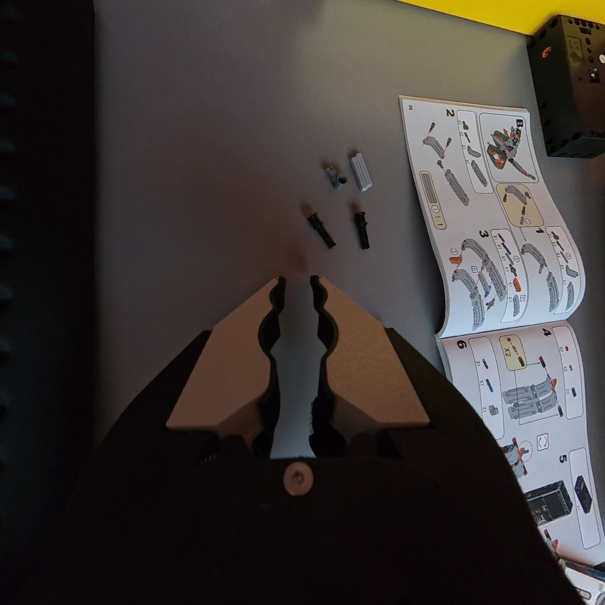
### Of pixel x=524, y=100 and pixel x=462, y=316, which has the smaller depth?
Pixel x=462, y=316.

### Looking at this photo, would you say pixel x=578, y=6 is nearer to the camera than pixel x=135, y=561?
No.

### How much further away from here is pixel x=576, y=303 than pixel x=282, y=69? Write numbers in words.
Twenty-seven millimetres.

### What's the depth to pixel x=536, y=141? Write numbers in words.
Two hundred twenty millimetres.

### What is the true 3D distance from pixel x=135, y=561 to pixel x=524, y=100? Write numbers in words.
Three hundred fifty-eight millimetres.

